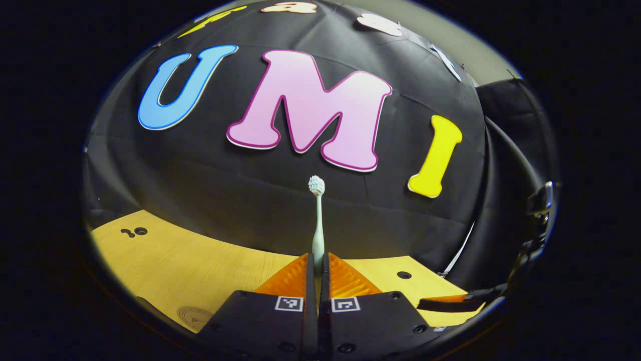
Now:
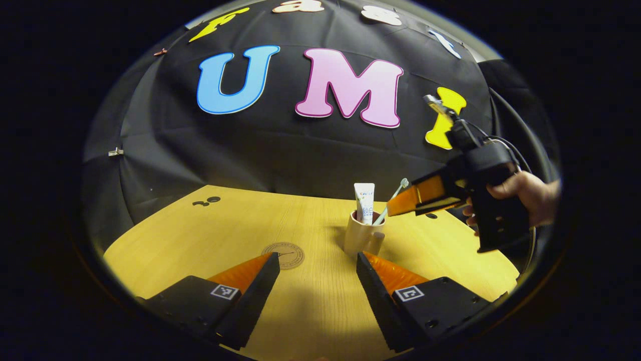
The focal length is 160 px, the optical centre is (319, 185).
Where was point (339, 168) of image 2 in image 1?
[285, 222]
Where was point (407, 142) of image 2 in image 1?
[384, 191]
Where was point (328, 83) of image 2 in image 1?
[281, 97]
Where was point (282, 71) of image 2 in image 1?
[231, 78]
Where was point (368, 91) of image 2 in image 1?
[338, 114]
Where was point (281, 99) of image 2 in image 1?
[218, 116]
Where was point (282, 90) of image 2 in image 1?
[222, 104]
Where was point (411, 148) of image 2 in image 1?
[388, 199]
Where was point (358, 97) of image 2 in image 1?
[322, 121]
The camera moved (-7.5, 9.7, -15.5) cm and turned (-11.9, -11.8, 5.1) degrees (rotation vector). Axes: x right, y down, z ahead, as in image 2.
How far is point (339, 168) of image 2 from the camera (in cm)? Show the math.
Same point in image 1: (285, 222)
Lens distortion: too large to triangulate
Depth by eye ≈ 57.4 cm
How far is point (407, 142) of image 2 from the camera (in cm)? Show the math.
Same point in image 1: (384, 191)
Lens distortion: too large to triangulate
Depth by eye ≈ 50.9 cm
